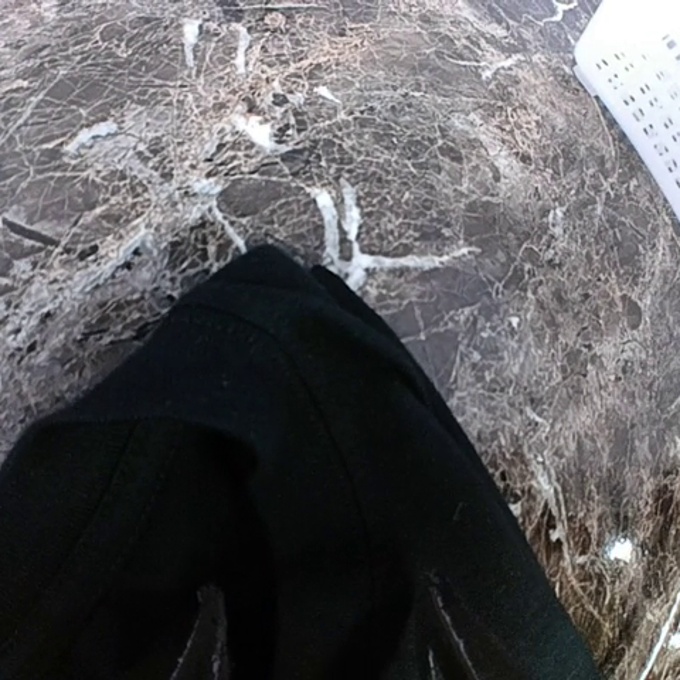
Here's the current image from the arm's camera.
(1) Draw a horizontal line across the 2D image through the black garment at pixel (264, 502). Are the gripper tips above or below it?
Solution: Below.
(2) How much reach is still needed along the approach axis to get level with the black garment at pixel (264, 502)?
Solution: Approximately 1.8 cm.
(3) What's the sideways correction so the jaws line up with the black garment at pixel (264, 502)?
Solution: 1.3 cm to the left.
